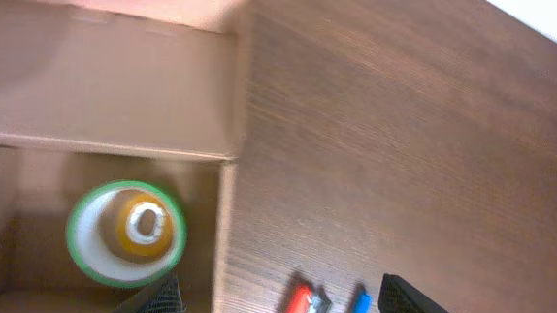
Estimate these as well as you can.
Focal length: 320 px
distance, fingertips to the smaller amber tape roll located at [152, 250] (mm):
247
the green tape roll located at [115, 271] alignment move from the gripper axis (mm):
left 145, down 119
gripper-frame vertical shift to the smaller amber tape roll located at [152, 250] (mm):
down 123
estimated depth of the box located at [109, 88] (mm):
229
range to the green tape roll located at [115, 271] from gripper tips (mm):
232
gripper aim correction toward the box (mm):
left 128, up 33
